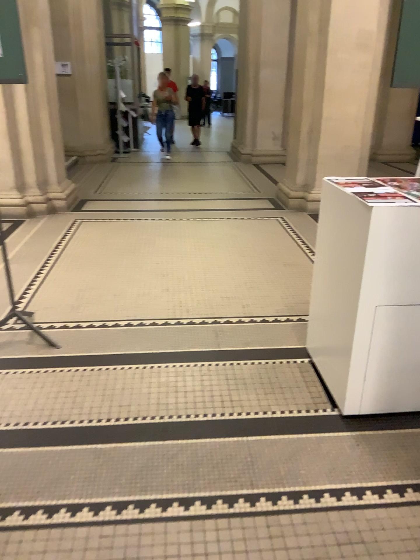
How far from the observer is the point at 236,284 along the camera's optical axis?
357 centimetres

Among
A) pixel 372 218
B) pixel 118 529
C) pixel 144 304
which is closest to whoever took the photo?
pixel 118 529

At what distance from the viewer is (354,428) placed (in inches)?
81.1

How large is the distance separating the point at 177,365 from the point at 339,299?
974 mm

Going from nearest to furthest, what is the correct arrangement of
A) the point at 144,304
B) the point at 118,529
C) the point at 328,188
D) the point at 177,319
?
the point at 118,529
the point at 328,188
the point at 177,319
the point at 144,304

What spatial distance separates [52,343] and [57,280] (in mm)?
965

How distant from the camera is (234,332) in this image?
288 cm

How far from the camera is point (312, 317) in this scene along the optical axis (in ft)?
7.87

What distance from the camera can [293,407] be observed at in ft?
7.23

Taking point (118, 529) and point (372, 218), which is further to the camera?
point (372, 218)

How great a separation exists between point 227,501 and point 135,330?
4.59 feet

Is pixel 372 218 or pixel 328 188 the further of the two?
pixel 328 188

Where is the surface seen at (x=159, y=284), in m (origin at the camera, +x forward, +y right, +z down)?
(3.56, -0.38, 0.08)

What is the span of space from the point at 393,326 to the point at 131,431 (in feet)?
3.98

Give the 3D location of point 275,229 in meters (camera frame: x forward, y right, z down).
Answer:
(4.90, 0.70, -0.47)

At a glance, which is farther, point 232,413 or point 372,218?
point 232,413

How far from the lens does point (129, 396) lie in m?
2.27

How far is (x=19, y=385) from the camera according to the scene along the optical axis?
2340 mm

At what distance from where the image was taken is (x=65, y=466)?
184 cm

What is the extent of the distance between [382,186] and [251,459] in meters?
1.33

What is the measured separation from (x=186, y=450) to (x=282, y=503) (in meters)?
0.45

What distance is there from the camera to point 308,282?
364cm

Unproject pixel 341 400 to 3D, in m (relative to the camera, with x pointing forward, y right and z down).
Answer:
(2.09, 0.59, 0.57)
